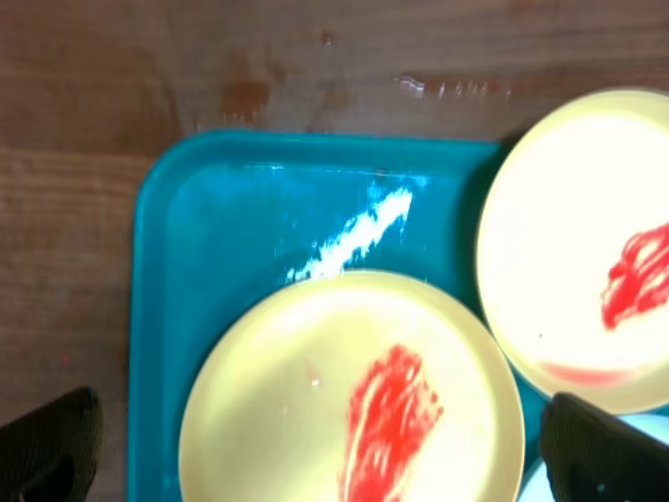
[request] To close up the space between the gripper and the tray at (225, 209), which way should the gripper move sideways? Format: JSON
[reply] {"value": "left"}
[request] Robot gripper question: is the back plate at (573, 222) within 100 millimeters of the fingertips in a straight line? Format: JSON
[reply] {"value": false}
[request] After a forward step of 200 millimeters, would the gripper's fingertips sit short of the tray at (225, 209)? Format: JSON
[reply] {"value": false}
